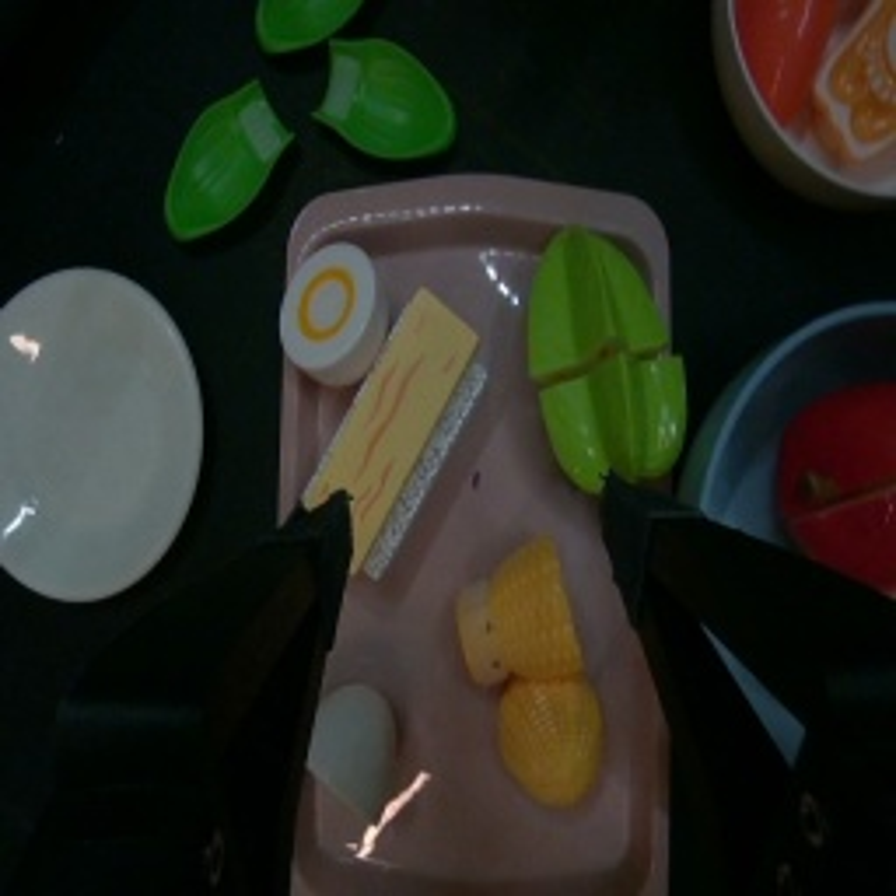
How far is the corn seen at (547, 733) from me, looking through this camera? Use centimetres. Its depth is about 19.7 cm.
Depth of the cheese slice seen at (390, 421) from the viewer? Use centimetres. Its depth is about 20.1 cm.
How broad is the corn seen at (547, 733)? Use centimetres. That'd be about 3.6 cm.
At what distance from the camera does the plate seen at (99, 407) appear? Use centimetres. Somewhere near 23.4 cm.
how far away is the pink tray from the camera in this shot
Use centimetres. Its depth is about 23.2 cm.
